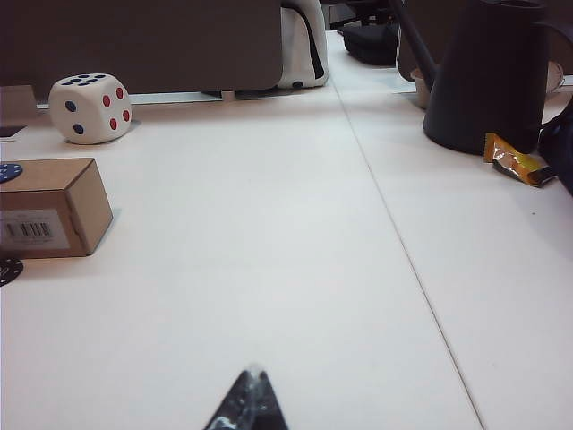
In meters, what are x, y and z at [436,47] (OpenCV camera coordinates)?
(0.233, -0.268, 0.659)

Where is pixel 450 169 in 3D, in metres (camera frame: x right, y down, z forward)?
(0.189, -0.052, 0.485)

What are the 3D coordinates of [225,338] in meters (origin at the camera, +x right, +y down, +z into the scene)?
(-0.045, 0.085, 0.279)

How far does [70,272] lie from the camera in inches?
13.56

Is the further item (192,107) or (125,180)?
(192,107)

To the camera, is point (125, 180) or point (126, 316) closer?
point (126, 316)

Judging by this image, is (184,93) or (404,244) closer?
(404,244)

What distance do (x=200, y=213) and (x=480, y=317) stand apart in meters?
0.272

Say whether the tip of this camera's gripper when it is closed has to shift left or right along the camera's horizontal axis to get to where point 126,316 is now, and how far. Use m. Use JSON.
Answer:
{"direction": "left", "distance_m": 0.112}

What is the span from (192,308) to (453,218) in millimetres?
257

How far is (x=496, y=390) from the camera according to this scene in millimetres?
240

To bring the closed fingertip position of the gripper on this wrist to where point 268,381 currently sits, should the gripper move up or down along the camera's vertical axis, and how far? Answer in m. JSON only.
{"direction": "down", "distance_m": 0.065}

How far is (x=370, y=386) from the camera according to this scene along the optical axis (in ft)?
0.804

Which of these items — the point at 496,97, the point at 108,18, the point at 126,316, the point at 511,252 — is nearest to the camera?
the point at 126,316

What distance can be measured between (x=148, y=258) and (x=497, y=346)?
0.279 m

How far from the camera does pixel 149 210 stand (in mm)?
425

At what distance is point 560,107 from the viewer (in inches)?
25.78

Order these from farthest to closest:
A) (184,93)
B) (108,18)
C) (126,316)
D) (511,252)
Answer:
(184,93) > (108,18) > (511,252) > (126,316)

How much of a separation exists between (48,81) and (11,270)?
49.6cm

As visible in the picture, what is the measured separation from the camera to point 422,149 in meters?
0.539

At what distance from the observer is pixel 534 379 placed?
0.805ft

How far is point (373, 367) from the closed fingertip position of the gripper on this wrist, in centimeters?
18.1

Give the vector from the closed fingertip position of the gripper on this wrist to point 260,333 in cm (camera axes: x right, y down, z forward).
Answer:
(-1.3, 4.6, 18.6)

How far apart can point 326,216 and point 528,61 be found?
0.291 m

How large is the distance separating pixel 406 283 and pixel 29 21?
716mm

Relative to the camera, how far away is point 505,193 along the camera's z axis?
0.434m

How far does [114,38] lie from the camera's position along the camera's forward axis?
0.679 meters
